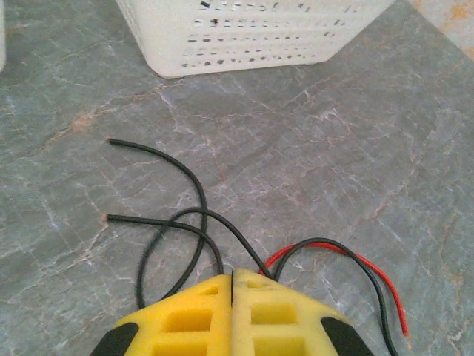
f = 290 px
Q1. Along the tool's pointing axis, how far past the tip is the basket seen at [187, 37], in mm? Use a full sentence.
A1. The forward distance from the fingertips along the gripper's axis to the basket seen at [187, 37] is 140 mm.

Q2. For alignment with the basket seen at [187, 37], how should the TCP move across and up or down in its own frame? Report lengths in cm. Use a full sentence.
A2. Aligning the claw with the basket seen at [187, 37] in the tool frame takes 3.4 cm to the left and 7.2 cm up.

